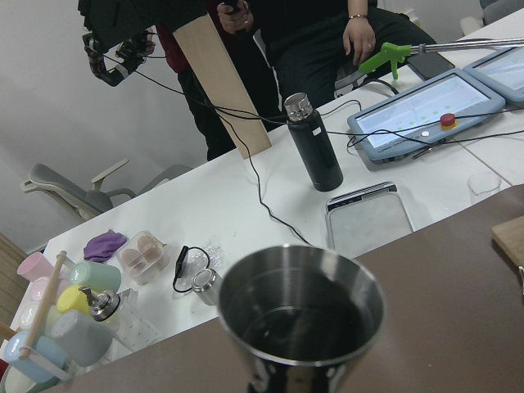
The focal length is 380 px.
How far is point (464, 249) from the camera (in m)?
0.500
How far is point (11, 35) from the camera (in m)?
1.957
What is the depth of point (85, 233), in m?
1.215
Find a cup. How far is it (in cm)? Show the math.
Position in the image: (483, 184)
Edge pixels: (470, 191), (498, 177)
Apparent size = sqrt((498 - 470)**2 + (191 - 177)**2) = 31 px
Actual size ~ 4.9 cm
Distance from the camera = focal length * actual size / apparent size = 380 * 4.9 / 31 = 60.1 cm
